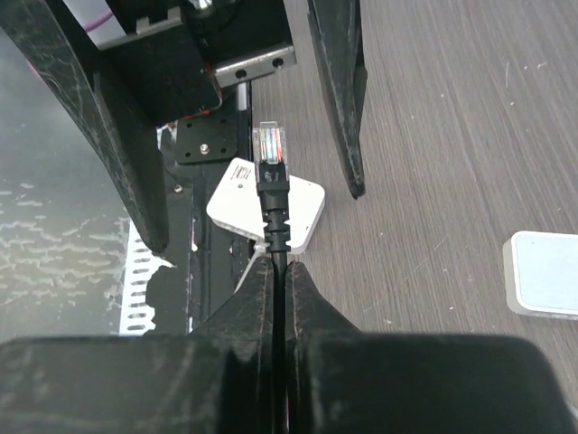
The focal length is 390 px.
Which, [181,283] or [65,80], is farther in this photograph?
[181,283]

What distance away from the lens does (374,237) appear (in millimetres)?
376

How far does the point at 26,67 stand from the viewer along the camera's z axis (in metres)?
0.528

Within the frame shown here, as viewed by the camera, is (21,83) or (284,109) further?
(21,83)

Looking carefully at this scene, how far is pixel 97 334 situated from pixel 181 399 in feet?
1.274

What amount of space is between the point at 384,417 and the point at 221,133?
43.0 cm

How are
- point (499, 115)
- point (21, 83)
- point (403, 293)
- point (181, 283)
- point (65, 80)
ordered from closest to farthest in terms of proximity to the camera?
point (65, 80) → point (403, 293) → point (181, 283) → point (499, 115) → point (21, 83)

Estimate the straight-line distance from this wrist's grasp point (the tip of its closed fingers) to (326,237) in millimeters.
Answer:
236

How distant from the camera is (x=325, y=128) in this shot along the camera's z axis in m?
0.435

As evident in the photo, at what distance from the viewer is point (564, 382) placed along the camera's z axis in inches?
12.11

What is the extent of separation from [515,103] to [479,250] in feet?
0.590

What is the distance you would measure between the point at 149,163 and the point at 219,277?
0.215 metres

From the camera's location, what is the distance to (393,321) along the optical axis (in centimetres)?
34.2

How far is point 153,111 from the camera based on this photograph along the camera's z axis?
0.653ft

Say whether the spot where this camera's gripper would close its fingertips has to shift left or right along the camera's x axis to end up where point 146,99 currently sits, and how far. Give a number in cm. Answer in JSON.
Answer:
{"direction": "left", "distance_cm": 6.7}

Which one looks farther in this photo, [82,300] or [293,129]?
[293,129]

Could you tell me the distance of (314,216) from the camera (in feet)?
1.206

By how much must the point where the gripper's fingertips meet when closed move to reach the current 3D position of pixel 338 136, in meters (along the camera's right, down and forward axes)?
(0.022, -0.052, 0.007)

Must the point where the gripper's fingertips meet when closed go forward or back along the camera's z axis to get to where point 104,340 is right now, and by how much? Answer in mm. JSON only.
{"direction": "back", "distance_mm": 115}

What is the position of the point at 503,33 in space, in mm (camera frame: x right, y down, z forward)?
(255, -217, 462)

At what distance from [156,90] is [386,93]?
12.61 inches

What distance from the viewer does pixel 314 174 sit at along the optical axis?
41.3cm

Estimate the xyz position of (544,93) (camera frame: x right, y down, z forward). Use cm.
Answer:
(27.7, -13.4, 42.1)

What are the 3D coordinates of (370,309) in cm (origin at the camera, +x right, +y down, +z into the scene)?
(7.3, 8.3, 34.9)

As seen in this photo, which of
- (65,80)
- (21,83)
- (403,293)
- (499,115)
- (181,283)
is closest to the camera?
(65,80)

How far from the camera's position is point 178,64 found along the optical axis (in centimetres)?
18.1

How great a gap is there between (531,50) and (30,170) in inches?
23.58
